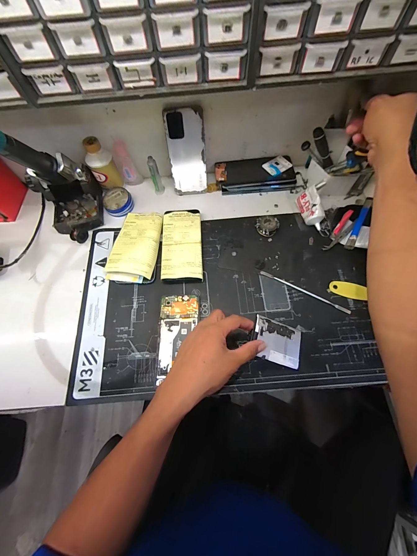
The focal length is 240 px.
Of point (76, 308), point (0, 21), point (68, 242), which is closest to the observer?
point (0, 21)

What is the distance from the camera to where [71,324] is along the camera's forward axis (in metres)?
0.429

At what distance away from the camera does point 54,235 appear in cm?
52.1

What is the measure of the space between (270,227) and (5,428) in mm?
1123

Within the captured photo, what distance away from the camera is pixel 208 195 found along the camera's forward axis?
0.547 m

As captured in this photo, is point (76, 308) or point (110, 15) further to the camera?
point (76, 308)

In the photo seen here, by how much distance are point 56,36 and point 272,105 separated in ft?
1.125

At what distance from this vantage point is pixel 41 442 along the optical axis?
3.241 ft

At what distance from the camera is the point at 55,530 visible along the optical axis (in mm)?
266

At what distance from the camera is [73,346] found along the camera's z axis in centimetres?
41.4

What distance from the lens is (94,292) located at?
45.4cm

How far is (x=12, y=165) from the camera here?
0.501 metres

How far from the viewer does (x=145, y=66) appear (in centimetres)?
28.9

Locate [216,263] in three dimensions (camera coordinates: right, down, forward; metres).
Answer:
(0.015, -0.028, 0.472)

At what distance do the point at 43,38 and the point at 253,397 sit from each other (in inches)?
45.88

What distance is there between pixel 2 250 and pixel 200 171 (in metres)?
0.449

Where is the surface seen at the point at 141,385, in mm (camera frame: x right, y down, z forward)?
(-107, 173, 384)

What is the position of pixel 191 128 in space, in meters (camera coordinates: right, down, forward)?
(-0.032, -0.284, 0.456)

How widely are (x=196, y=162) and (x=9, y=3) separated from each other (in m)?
0.313

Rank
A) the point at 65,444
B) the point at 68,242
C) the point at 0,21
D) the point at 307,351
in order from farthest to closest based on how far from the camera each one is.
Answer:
the point at 65,444 > the point at 68,242 > the point at 307,351 > the point at 0,21

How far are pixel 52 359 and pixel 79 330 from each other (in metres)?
0.061

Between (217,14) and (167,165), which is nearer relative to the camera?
(217,14)

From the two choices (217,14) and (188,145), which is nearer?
(217,14)
